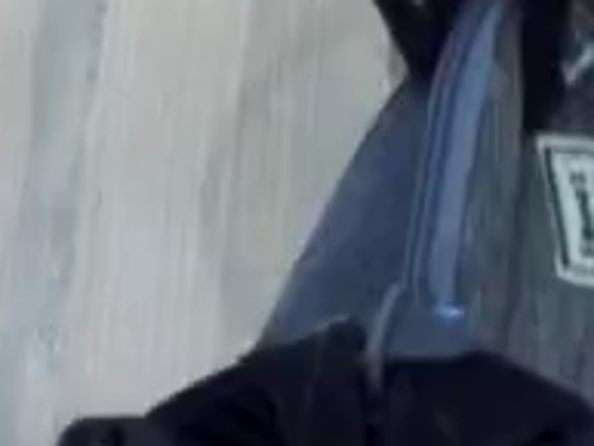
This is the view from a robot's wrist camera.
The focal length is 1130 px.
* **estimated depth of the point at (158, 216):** 33.1 cm
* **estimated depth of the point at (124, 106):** 34.2 cm
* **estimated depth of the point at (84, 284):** 33.0 cm
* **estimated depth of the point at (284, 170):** 32.6 cm
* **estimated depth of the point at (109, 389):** 32.1 cm
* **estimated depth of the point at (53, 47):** 35.3 cm
